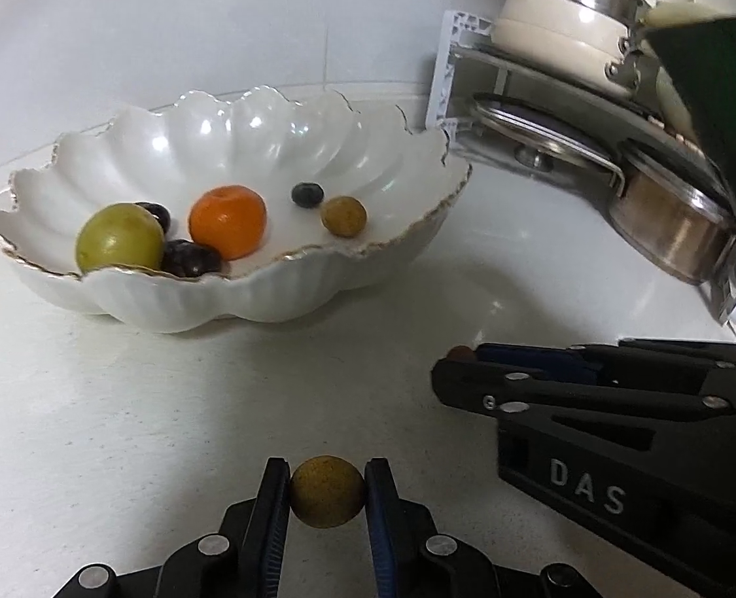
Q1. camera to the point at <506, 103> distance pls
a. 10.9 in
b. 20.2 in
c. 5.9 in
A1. b.

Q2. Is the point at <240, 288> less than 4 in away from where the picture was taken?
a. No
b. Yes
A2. a.

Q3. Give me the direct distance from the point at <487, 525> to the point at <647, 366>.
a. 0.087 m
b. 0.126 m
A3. a.

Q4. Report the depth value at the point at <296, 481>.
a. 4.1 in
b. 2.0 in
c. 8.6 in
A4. a.

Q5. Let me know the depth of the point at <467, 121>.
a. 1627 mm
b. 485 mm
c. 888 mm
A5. b.

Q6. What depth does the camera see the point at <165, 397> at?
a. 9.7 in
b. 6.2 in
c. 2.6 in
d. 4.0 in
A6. b.

